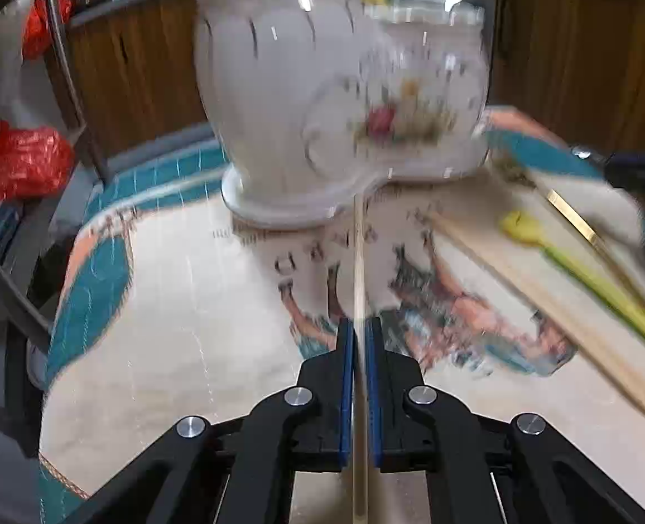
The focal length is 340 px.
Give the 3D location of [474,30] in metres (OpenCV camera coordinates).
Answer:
(0.081, -0.127, 0.144)

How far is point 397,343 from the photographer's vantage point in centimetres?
14.7

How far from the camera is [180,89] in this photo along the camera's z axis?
4.165 ft

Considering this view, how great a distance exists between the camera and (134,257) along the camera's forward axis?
0.665 ft

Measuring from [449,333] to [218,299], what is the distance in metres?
0.116

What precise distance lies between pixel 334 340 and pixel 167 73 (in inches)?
58.88

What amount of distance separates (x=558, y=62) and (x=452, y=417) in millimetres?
609

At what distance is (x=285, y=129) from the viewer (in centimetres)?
14.5

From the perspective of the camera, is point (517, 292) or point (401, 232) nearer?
point (517, 292)

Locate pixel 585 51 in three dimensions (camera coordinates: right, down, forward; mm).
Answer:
(401, -327, 339)

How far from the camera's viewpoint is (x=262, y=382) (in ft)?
0.462

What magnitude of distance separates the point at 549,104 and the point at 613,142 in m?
0.143

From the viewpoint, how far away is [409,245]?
7.43 inches

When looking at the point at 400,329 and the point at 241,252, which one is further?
the point at 241,252

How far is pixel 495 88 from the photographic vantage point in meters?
0.569

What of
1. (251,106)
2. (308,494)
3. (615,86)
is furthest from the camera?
(615,86)

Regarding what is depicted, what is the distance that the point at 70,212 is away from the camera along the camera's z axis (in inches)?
42.55

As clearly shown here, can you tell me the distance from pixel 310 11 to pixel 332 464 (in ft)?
0.507

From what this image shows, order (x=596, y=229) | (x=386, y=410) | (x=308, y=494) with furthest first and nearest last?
(x=596, y=229)
(x=308, y=494)
(x=386, y=410)

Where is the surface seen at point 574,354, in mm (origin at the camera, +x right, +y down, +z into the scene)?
(117, 46, 125)

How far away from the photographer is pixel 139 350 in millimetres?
155

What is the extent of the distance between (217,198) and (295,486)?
0.192 m

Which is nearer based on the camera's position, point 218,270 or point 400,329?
point 400,329
